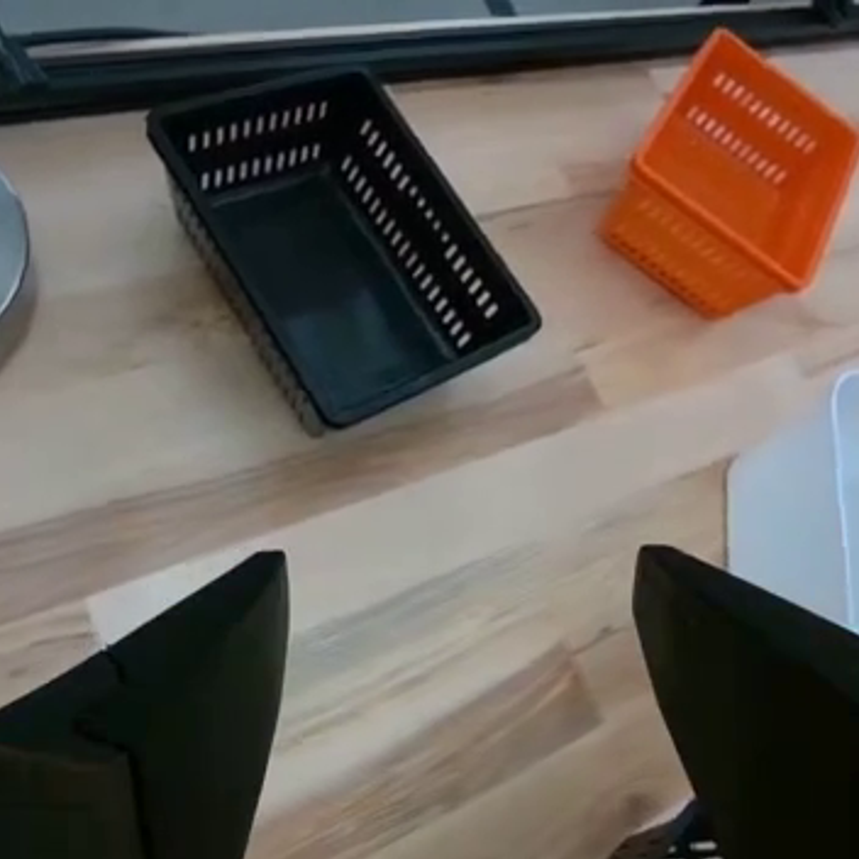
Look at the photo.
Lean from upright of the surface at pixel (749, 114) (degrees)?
14
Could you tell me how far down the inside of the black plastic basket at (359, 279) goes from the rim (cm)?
5.6
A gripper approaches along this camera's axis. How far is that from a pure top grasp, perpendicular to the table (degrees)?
32
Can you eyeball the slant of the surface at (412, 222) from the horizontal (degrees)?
82
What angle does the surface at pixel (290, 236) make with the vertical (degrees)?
89
